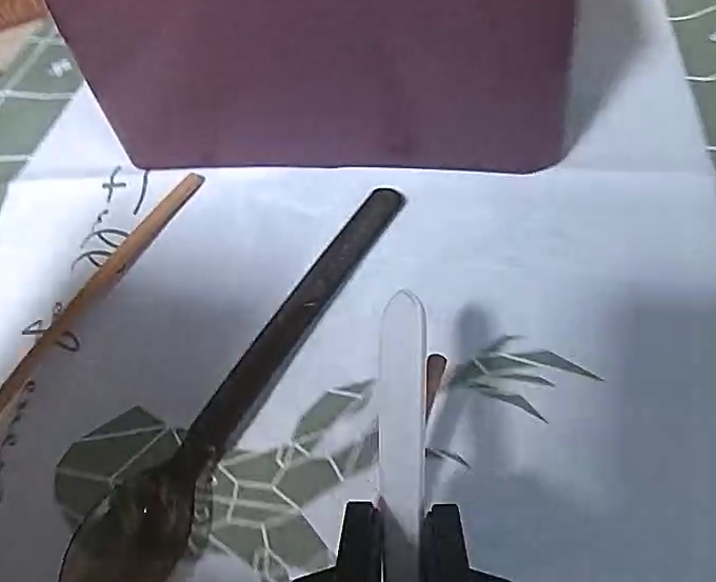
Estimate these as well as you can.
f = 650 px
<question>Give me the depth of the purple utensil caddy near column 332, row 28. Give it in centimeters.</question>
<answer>18.6cm</answer>
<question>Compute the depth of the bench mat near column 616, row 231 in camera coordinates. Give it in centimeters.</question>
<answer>19.6cm</answer>
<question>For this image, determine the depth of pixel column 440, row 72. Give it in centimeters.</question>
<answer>19.1cm</answer>
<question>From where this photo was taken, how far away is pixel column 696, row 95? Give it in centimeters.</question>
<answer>22.8cm</answer>
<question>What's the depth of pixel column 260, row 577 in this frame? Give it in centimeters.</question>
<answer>15.4cm</answer>
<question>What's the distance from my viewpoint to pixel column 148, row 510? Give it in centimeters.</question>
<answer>17.1cm</answer>
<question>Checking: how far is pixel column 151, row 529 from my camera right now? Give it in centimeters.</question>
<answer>16.7cm</answer>
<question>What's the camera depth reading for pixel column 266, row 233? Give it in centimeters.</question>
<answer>22.5cm</answer>
